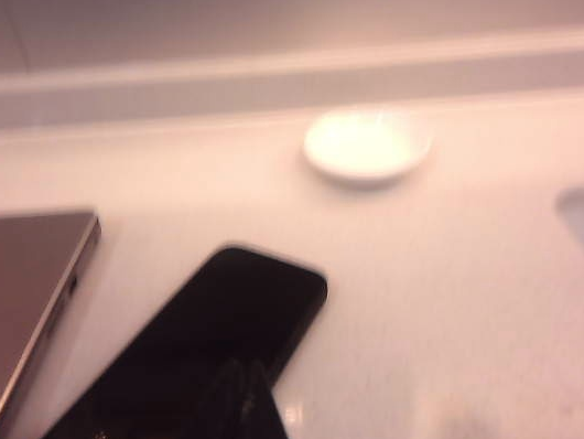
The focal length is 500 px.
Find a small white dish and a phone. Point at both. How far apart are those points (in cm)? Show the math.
Small white dish: pixel (365, 143), depth ≈ 44.0 cm
Phone: pixel (220, 322), depth ≈ 27.9 cm
Gap in the image plane ≈ 15.4 cm
Depth gap = 44.0 - 27.9 = 16.1 cm
Total distance = sqrt(gap in the image plane^2 + depth gap^2) = sqrt(15.4^2 + 16.1^2) = 22.3 cm
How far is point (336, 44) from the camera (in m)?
0.483
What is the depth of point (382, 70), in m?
0.479
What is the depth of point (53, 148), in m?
0.486
